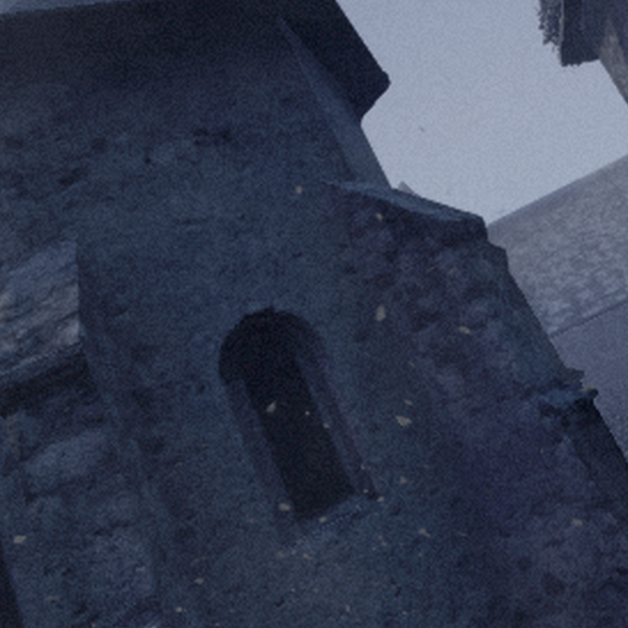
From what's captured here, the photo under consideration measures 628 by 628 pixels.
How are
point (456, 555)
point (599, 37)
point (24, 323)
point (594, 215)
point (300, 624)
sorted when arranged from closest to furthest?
1. point (24, 323)
2. point (300, 624)
3. point (456, 555)
4. point (599, 37)
5. point (594, 215)

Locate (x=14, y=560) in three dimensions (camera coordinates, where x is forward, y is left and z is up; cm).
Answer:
(637, 236, -187)

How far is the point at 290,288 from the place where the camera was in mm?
7153

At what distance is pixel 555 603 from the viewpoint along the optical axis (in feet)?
22.1

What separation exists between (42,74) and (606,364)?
27.5m

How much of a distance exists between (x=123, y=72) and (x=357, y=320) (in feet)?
11.3

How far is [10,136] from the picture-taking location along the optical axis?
22.0ft

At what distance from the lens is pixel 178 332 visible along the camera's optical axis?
670 cm

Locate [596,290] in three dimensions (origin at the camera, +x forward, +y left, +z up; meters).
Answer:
(30.75, -11.89, 1.16)

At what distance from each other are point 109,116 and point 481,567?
542 cm

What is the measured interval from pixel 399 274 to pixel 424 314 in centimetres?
45

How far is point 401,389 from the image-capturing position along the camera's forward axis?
7215mm

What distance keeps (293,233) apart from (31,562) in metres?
3.53

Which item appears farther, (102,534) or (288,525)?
(288,525)

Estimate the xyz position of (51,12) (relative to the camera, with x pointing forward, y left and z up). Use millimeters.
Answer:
(6415, 2393, 2766)

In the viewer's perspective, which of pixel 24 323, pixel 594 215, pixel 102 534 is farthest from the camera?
pixel 594 215

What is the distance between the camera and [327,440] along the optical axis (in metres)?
6.97

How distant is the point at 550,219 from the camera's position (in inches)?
1396

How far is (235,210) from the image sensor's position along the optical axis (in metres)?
7.20

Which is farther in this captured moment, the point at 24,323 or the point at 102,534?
the point at 24,323

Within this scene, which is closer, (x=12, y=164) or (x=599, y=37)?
(x=12, y=164)

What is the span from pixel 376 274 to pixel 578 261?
27.7 meters

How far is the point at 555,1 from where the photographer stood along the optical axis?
1197 cm
